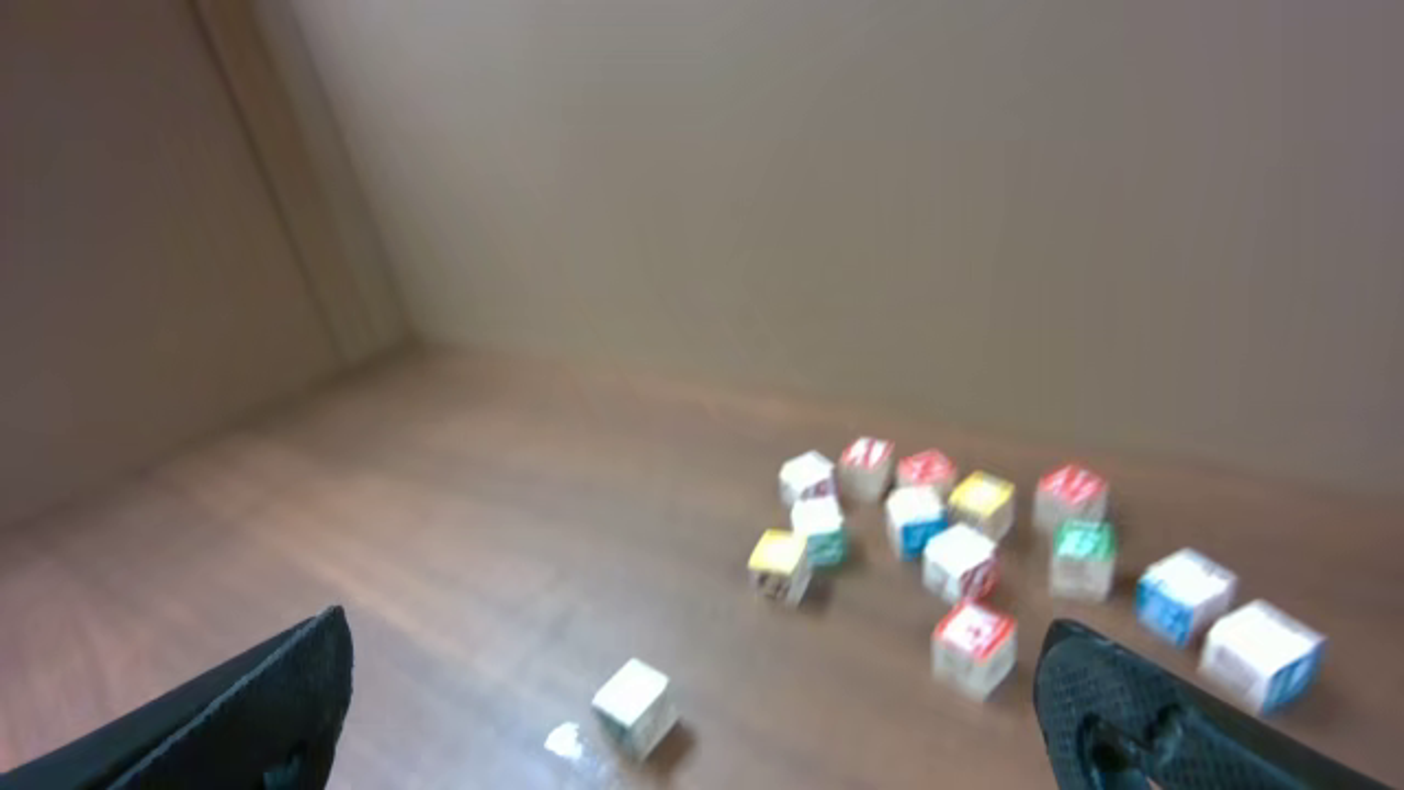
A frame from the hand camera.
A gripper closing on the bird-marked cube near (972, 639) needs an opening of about 4.3 centimeters.
